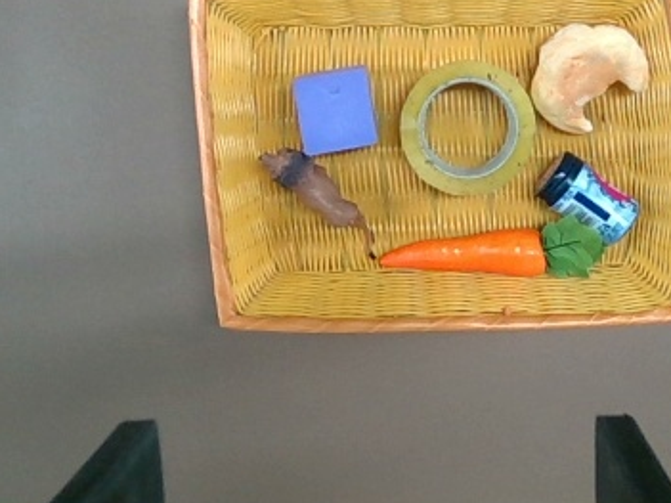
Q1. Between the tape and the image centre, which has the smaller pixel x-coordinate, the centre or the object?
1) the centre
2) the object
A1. 1

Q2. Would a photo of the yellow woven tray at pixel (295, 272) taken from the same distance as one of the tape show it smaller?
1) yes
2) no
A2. 2

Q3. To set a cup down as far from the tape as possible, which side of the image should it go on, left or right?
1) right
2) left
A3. 2

